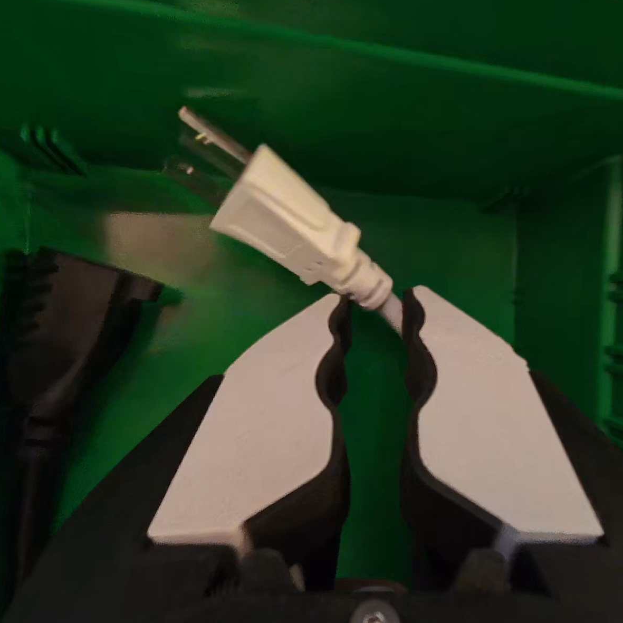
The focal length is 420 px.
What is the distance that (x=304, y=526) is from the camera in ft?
0.223

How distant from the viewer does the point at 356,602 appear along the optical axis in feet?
0.161

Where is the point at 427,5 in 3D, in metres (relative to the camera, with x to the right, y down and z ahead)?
(0.022, -0.055, 0.077)

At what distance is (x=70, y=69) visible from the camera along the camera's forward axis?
0.358 ft

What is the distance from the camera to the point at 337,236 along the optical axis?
12.3 cm

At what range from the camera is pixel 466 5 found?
76 mm

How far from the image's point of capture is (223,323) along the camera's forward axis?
16.5cm

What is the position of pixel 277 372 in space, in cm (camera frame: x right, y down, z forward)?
(-0.6, 1.4, 9.5)

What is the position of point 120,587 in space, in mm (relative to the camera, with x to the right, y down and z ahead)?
(-24, 37, 59)

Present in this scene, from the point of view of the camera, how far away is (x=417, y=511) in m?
0.069

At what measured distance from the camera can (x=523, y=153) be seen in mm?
126

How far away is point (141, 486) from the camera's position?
0.073m

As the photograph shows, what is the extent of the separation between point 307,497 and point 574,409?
53mm

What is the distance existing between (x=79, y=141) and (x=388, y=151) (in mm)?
94
